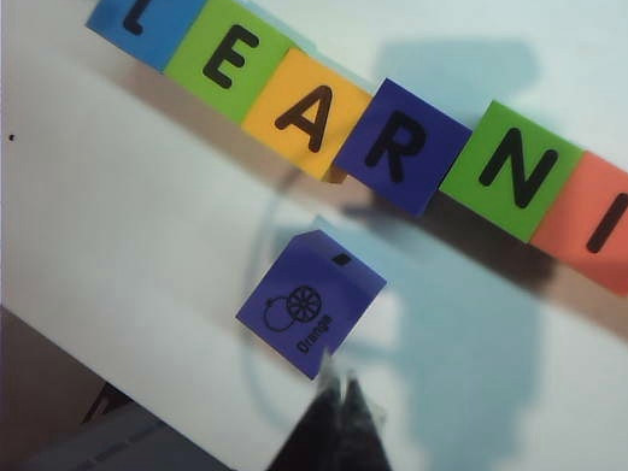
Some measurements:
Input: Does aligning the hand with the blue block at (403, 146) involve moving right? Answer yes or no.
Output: yes
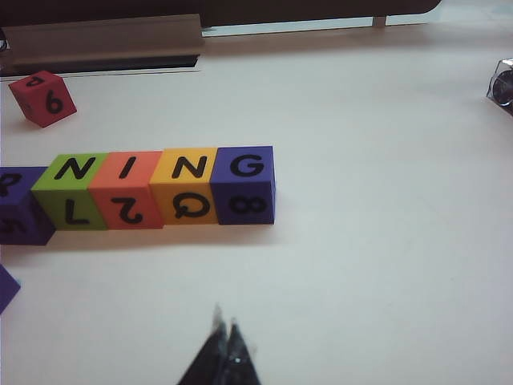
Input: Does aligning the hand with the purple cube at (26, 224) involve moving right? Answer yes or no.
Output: no
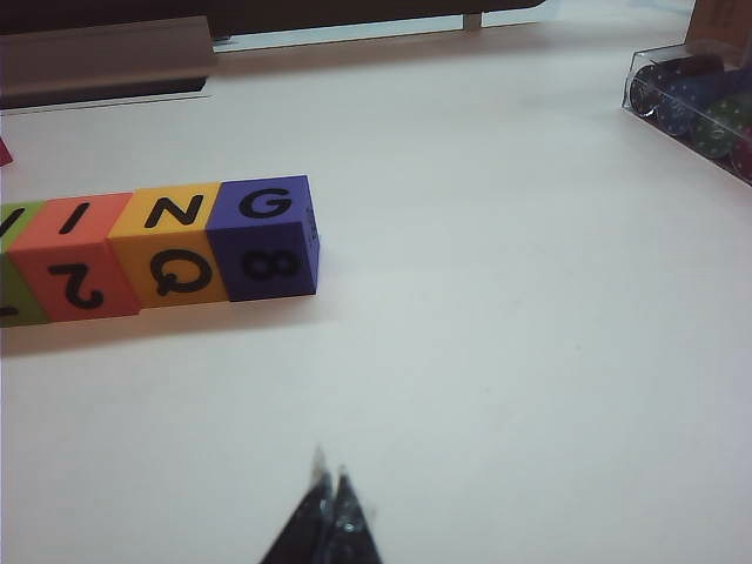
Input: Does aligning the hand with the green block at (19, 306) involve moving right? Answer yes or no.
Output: no
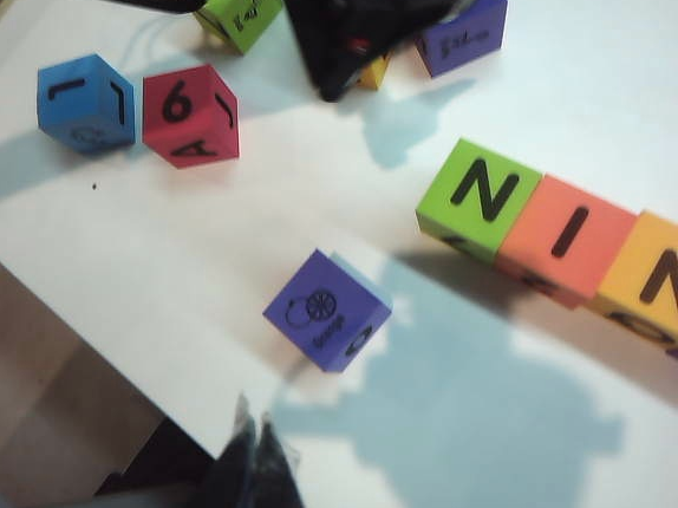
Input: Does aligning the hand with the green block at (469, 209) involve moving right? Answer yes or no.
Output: yes
